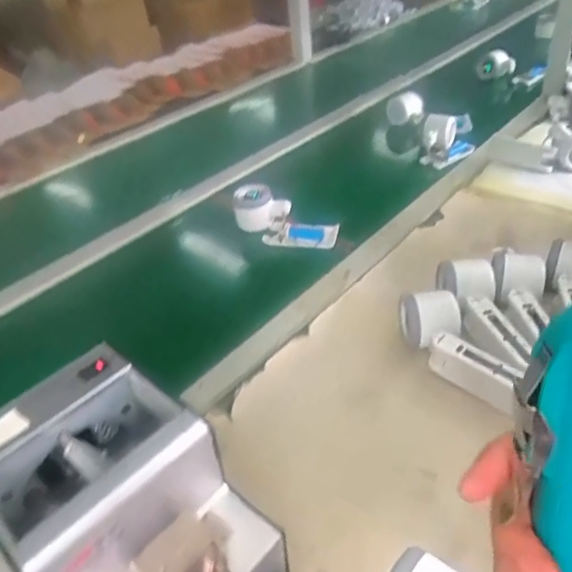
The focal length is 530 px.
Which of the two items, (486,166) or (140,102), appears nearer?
(486,166)

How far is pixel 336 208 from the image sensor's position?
1276mm

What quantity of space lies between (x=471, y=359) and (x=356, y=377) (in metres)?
0.118

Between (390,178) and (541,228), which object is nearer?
(541,228)

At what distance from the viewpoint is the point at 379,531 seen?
1.375ft

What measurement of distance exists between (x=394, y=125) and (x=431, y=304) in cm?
58.2

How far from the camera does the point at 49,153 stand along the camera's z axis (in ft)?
3.664

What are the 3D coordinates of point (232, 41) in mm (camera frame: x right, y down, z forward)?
(-150, -681, 1481)

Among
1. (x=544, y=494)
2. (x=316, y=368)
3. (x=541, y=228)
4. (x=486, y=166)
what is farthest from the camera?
(x=486, y=166)

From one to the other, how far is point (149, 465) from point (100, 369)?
0.090 meters

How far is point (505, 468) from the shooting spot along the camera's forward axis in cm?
22.7

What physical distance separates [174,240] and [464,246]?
43.7cm

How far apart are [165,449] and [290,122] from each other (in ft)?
5.016

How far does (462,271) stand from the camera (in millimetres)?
580

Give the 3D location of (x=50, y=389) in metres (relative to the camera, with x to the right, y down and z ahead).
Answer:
(-0.159, 0.069, 0.358)

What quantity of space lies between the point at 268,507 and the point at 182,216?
49.6cm

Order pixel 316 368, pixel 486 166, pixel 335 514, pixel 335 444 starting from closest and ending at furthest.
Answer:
pixel 335 514
pixel 335 444
pixel 316 368
pixel 486 166

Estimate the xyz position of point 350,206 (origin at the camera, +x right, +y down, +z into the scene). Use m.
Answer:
(0.152, -0.189, 1.260)

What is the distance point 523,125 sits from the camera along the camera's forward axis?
1034 mm

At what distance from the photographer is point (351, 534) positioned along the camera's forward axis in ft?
1.375

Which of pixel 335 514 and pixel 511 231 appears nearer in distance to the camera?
pixel 335 514

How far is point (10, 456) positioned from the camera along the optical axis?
330 mm

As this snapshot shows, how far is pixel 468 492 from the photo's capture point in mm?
228
